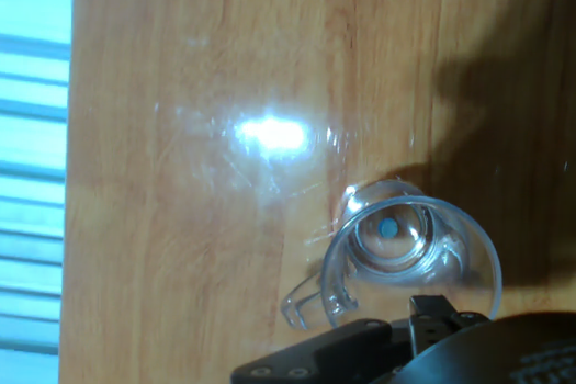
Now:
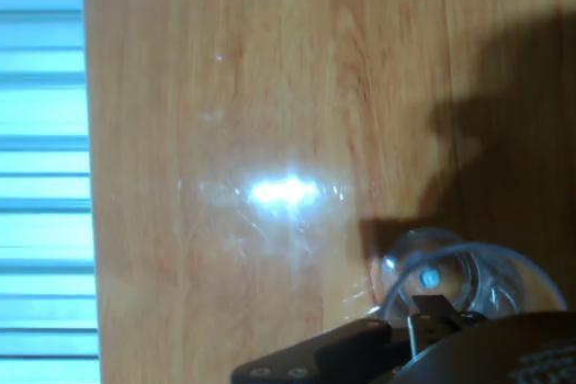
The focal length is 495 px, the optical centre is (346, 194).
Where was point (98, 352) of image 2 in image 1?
[62, 260]
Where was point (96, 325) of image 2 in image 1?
[62, 233]
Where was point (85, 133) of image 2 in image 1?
[67, 41]
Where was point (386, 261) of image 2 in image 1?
[349, 209]
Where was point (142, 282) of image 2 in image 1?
[110, 197]
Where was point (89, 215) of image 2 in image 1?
[65, 125]
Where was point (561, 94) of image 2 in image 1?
[542, 69]
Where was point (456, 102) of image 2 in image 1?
[439, 64]
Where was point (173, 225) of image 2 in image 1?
[147, 146]
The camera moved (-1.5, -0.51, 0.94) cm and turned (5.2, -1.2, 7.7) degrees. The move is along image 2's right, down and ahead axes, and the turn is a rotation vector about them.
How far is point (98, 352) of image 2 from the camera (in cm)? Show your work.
Same point in image 1: (62, 260)
Lens distortion: small
With the camera's turn undone = (62, 260) rotated by (-5.2, 1.2, -7.7) degrees = (85, 343)
Parallax in x = 85 - 98 = -13 px
Pixels from centre = 85 - 346 = -261 px
Depth = (focal length * move right - pixels from centre * move ahead) / parallax = (495 * (-1.5) - (-261) * 0.94) / (-13) = (-742.5 - (-245.34)) / (-13) = -497.16 / (-13) = 38.2 cm
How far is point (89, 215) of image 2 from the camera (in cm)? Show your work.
Same point in image 1: (65, 125)
Lens distortion: small
With the camera's turn undone = (65, 125) rotated by (-5.2, 1.2, -7.7) degrees = (76, 208)
Parallax in x = 76 - 89 = -13 px
Pixels from centre = 76 - 346 = -270 px
Depth = (focal length * move right - pixels from centre * move ahead) / parallax = (495 * (-1.5) - (-270) * 0.94) / (-13) = (-742.5 - (-253.8)) / (-13) = -488.7 / (-13) = 37.6 cm
